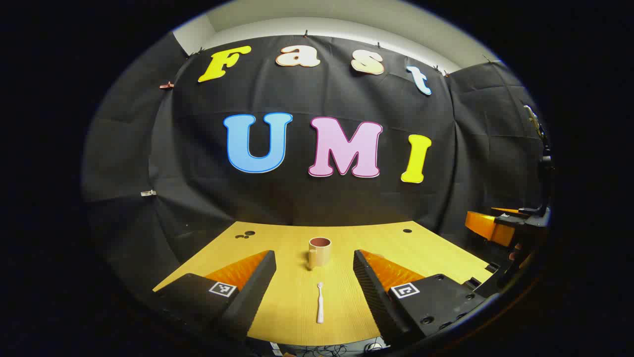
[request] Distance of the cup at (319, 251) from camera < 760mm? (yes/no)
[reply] yes
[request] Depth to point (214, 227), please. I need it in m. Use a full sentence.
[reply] In camera coordinates, point (214, 227) has a depth of 0.719m.
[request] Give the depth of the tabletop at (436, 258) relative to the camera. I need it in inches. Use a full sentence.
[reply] The tabletop at (436, 258) lies at roughly 17.1in from the camera.
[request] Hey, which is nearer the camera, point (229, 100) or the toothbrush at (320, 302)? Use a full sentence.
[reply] Out of point (229, 100) and the toothbrush at (320, 302), closest to the camera is the toothbrush at (320, 302).
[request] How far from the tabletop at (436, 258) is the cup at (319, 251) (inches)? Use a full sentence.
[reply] Taking depth into account, the cup at (319, 251) and the tabletop at (436, 258) are 19.3in apart.
